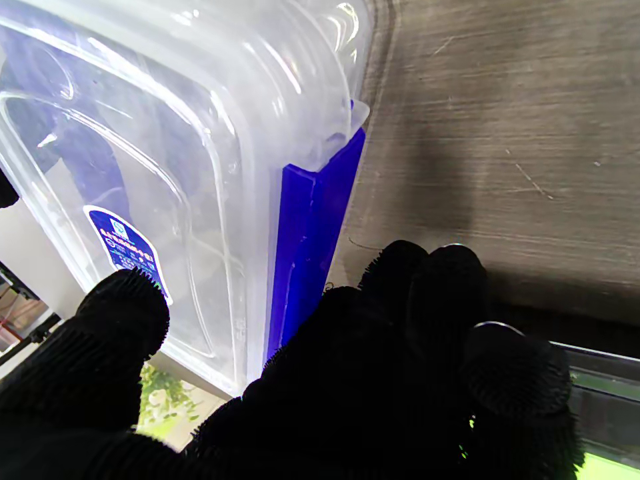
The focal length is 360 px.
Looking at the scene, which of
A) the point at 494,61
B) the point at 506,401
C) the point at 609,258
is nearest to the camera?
the point at 506,401

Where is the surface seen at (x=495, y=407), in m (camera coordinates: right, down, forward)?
(0.041, 0.039, 0.087)

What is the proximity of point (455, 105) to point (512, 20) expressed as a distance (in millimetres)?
27

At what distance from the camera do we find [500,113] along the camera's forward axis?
0.396 ft

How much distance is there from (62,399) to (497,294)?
0.168 m

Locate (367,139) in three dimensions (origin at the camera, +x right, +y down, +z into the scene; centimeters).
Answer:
(1.8, -3.9, 14.8)

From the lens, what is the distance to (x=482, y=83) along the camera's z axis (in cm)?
11.8

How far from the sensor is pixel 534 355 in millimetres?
89

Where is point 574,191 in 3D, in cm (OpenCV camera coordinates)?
(8.3, -1.6, 12.7)

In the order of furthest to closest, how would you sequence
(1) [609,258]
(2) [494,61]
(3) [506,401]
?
(1) [609,258]
(2) [494,61]
(3) [506,401]

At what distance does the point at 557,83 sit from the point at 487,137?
2.3 centimetres

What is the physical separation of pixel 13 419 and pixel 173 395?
546 millimetres

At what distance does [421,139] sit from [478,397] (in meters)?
0.089

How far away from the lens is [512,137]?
0.124 meters

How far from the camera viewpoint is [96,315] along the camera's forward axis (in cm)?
8.9

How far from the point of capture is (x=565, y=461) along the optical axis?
81mm

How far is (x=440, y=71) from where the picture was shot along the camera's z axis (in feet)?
0.394

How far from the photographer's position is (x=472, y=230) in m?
0.155

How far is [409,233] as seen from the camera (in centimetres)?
17.0

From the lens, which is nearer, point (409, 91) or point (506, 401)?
point (506, 401)

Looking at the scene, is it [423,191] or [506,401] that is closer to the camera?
[506,401]

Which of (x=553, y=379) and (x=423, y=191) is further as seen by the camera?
(x=423, y=191)

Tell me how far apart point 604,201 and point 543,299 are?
5.2cm
